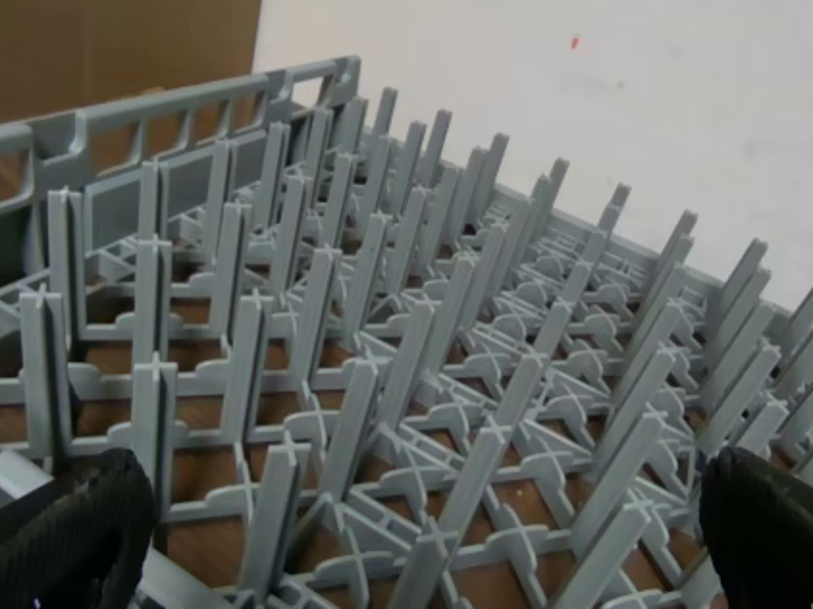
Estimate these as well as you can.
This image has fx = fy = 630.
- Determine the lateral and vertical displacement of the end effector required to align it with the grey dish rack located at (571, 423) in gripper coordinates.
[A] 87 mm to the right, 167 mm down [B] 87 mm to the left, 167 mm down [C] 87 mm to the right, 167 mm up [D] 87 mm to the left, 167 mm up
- [A]
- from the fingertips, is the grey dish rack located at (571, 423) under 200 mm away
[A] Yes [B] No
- [B]
